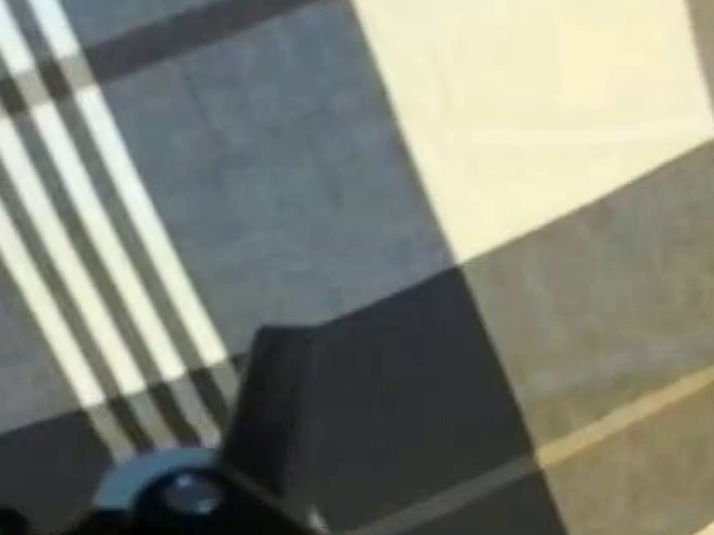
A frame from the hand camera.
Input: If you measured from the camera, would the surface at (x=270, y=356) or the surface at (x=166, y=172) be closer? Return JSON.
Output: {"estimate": "surface at (x=270, y=356)"}
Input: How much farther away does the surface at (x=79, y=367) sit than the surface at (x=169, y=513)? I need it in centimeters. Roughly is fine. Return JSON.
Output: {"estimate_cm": 19}
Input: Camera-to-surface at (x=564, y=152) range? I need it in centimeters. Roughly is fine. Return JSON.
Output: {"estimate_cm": 30}
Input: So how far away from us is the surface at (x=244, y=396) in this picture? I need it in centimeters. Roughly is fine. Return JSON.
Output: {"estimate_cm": 14}
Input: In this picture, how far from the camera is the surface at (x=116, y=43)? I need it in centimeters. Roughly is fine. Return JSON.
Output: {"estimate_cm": 28}
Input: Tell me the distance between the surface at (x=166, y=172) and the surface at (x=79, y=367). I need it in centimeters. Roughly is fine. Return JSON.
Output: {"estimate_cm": 5}
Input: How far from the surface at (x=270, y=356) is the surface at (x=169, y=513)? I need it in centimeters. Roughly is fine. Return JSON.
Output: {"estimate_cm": 4}
